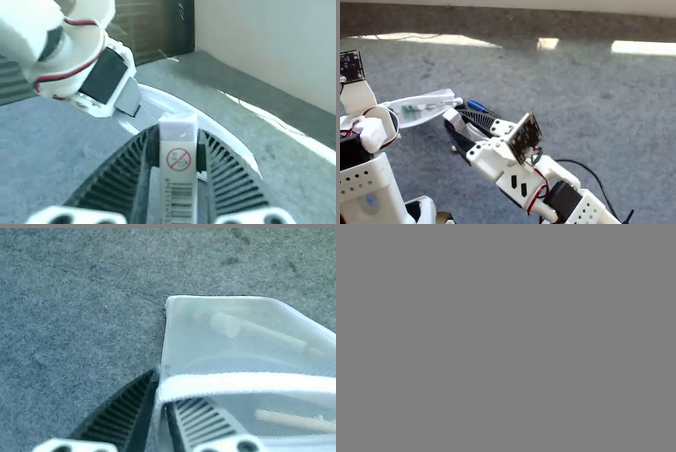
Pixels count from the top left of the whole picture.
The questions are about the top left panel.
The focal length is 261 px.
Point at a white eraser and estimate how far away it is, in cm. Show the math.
Location: (176, 177)
Opposite edges: (159, 168), (196, 168)
Apparent span = 196 - 159 = 37 px
True span ≈ 1.7 cm
Depth = focal length * true span / apparent span = 261 * 1.7 / 37 = 12.0 cm
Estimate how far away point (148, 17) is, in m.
0.712
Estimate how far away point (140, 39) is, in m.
0.722
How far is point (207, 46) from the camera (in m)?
0.741
